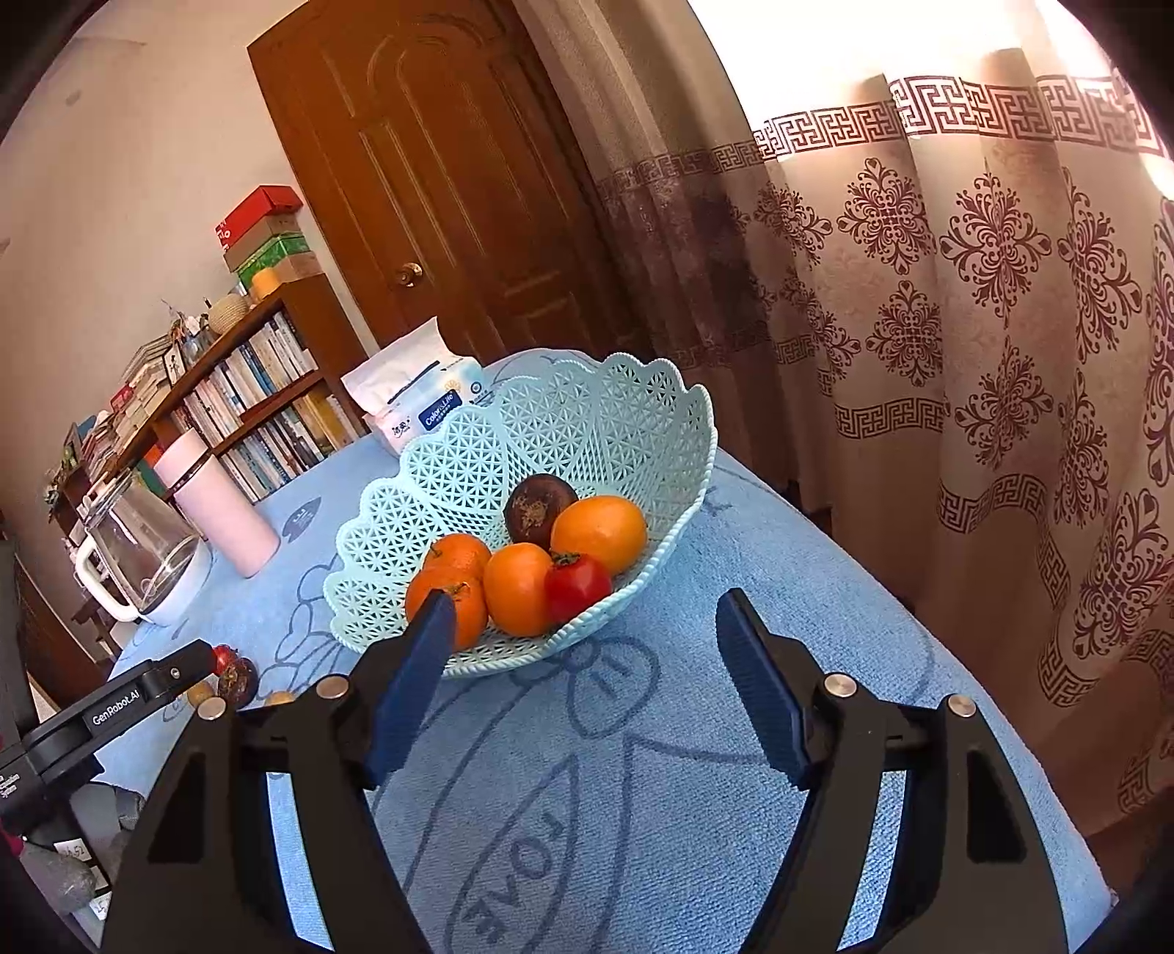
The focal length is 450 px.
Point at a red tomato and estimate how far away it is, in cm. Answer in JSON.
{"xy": [577, 581], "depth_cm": 16.6}
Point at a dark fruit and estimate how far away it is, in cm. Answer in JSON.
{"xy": [540, 498], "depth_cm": 22.9}
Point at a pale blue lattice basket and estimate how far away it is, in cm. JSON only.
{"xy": [621, 425], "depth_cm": 26.6}
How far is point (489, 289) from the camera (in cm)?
118.9
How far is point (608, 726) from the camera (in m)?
0.148
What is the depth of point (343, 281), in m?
1.127
